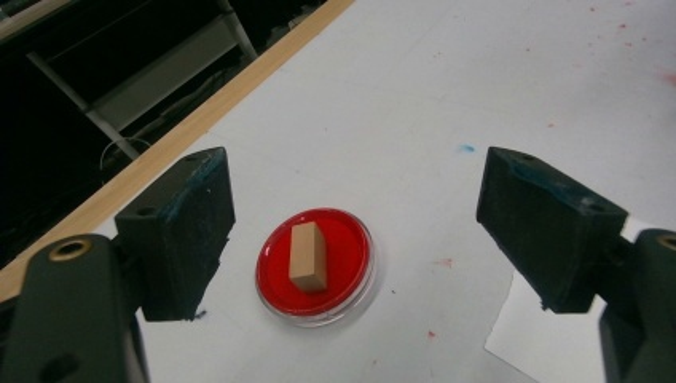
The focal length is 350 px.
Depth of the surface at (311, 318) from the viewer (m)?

It's about 0.201 metres away.

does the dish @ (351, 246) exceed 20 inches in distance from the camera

No.

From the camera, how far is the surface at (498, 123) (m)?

It's about 0.264 metres away.

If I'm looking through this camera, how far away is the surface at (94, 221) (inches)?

About 14.6 inches from the camera.

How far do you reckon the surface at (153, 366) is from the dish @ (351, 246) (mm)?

roughly 149 millimetres

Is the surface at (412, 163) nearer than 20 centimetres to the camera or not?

No.

